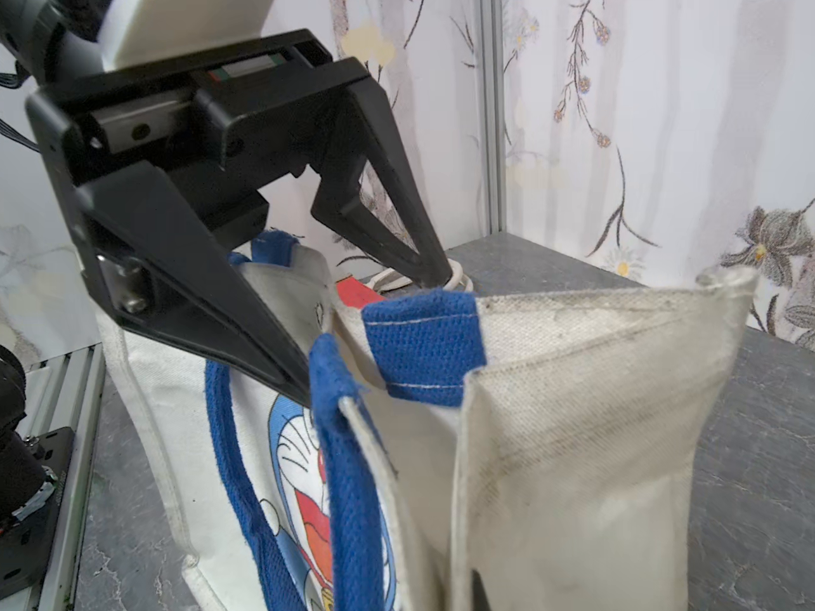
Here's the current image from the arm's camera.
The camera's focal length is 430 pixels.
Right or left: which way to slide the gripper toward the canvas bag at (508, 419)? Right.
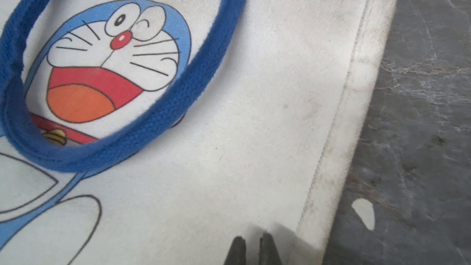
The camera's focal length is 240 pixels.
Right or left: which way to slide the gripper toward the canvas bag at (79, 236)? Left.
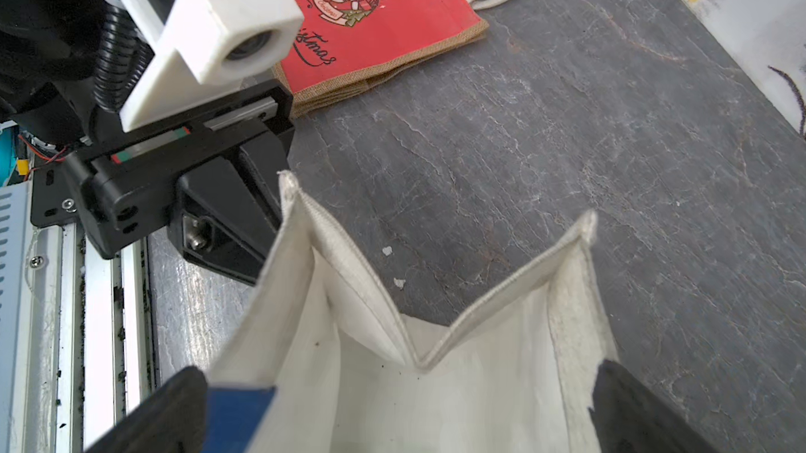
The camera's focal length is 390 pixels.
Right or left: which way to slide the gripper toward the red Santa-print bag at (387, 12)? Left.
